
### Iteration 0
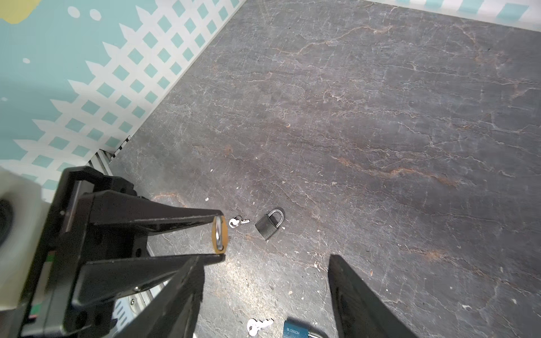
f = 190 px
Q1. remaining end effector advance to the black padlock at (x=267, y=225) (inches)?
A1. Approx. 7in.


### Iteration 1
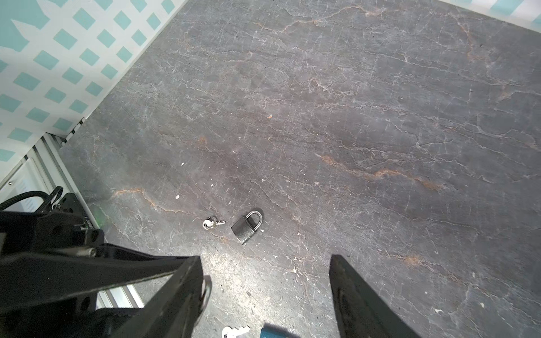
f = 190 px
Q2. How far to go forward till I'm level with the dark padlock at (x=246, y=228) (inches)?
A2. Something like 6in.

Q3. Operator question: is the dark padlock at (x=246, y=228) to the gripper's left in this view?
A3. Yes.


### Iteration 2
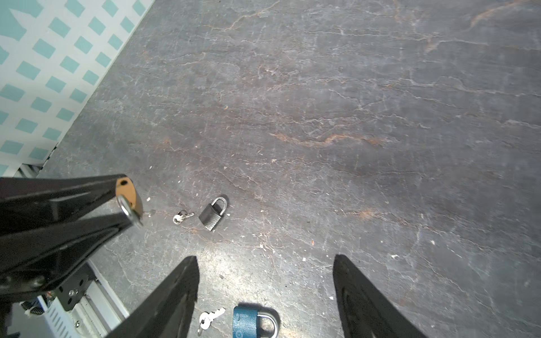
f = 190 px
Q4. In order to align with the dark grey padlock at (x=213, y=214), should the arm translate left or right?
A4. From what I can see, left.


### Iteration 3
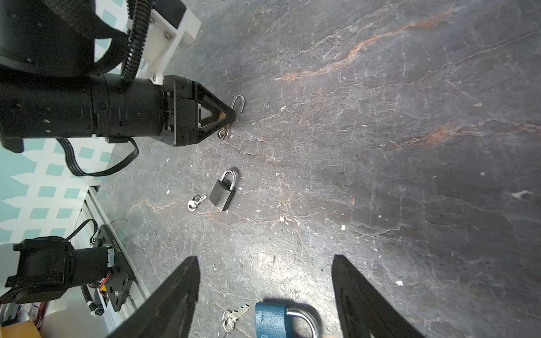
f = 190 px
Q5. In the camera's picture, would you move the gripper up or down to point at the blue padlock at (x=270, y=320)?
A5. Move down in the image.


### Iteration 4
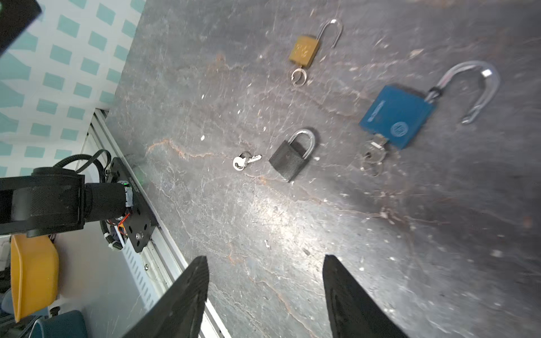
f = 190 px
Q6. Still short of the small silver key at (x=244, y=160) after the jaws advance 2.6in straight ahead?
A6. Yes.

